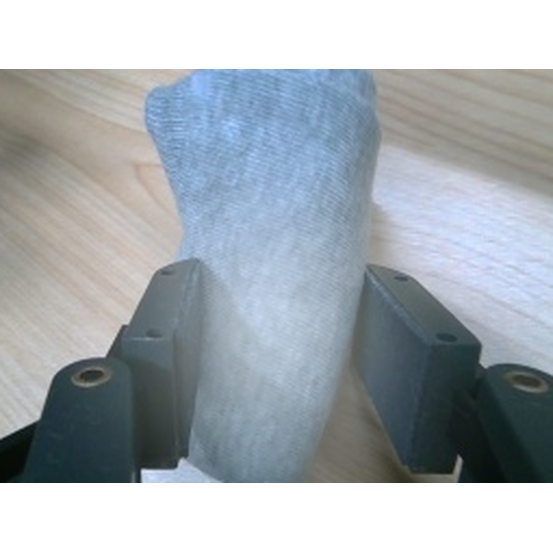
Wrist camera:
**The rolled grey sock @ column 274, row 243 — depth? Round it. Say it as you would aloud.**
eight centimetres

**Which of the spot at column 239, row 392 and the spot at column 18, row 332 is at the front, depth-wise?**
the spot at column 239, row 392

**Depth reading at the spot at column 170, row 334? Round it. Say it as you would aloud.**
seven centimetres

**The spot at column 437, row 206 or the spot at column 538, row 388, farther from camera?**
the spot at column 437, row 206

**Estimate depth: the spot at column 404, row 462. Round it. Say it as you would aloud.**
seven centimetres

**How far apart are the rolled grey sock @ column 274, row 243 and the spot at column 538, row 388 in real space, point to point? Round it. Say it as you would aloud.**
five centimetres

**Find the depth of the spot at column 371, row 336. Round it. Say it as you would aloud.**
nine centimetres

